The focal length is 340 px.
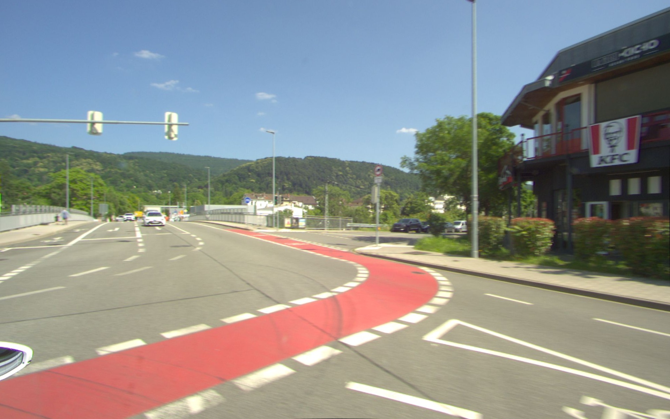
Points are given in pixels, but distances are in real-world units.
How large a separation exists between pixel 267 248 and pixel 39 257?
8334mm

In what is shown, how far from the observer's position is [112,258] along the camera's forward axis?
37.9ft

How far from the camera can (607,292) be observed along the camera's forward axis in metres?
7.15

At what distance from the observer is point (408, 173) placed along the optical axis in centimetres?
2276

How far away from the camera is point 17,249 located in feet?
50.8

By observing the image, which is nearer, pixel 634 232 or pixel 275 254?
pixel 634 232

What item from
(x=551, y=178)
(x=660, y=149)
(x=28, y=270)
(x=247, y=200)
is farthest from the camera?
(x=247, y=200)

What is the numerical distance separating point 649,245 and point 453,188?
12.6 m

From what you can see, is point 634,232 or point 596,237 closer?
point 634,232

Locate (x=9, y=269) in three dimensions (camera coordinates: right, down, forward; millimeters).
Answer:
(-9032, 1432, 9492)

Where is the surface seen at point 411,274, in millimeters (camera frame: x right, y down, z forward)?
(2117, 1569, 9547)

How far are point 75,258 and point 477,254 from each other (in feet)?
46.0

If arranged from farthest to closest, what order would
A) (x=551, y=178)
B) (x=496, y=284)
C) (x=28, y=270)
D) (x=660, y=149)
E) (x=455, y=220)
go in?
1. (x=455, y=220)
2. (x=551, y=178)
3. (x=660, y=149)
4. (x=28, y=270)
5. (x=496, y=284)

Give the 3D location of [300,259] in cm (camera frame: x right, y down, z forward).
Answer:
(-126, 148, 1219)

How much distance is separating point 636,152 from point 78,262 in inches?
743

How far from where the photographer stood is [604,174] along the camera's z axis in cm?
1347

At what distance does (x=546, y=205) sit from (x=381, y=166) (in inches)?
332

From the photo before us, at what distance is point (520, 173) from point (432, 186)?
5.28 m

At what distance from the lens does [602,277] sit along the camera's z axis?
8.73 meters

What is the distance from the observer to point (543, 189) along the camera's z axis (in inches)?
708

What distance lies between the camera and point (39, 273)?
8.80 m

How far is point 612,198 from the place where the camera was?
13.9 meters

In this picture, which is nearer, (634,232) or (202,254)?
(634,232)
